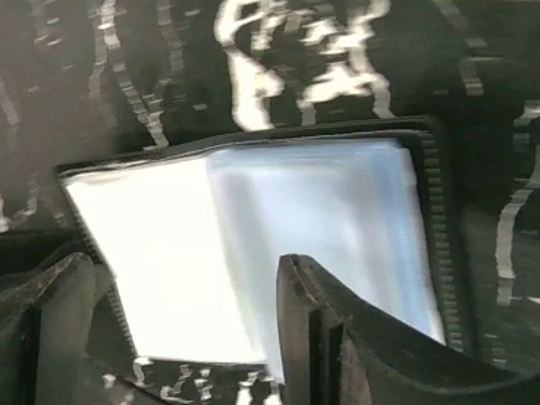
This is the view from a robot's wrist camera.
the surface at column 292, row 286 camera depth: 0.13m
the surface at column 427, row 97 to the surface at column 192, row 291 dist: 0.12m
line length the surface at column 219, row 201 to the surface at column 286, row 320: 0.08m
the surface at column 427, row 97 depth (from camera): 0.17m
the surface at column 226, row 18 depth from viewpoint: 0.19m
